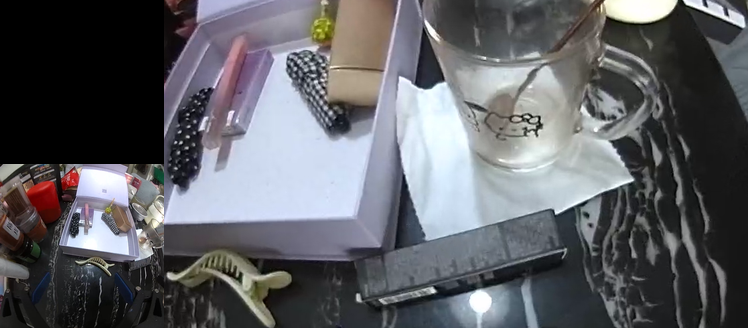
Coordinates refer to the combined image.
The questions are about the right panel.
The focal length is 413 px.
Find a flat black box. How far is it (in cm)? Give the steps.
Location: (459, 259)
Edges: (359, 289), (561, 236)
Apparent size = √((561 - 359)² + (289 - 236)²) = 209 px
Actual size ≈ 11.4 cm
Distance = focal length · actual size / apparent size = 413 · 11.4 / 209 = 22.5 cm
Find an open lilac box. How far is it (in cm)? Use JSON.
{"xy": [261, 229], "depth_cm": 22.0}
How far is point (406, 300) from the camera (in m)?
0.237
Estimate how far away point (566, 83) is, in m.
0.173
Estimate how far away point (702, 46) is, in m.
0.270
